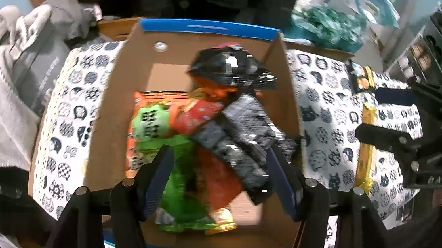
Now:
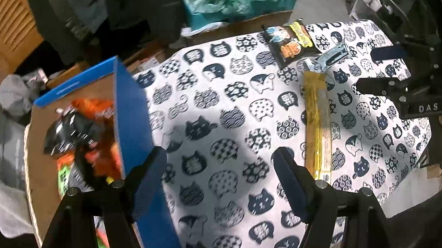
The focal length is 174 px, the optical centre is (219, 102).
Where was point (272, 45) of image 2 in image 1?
[351, 75]
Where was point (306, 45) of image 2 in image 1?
[372, 85]
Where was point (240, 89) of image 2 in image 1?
[330, 97]
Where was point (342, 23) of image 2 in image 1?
[389, 79]
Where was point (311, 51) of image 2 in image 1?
[370, 90]
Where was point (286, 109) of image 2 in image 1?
[352, 123]
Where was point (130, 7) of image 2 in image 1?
out of view
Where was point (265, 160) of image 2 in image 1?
[339, 152]
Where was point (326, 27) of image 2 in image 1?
[380, 77]
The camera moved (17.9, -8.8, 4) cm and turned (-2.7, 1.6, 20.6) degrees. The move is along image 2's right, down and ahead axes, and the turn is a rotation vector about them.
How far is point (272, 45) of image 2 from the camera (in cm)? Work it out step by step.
In image 1: (351, 75)
Lens distortion: too large to triangulate
Depth by eye: about 30.2 cm
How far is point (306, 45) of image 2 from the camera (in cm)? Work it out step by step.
In image 1: (372, 85)
Lens distortion: too large to triangulate
Depth by eye: about 28.2 cm
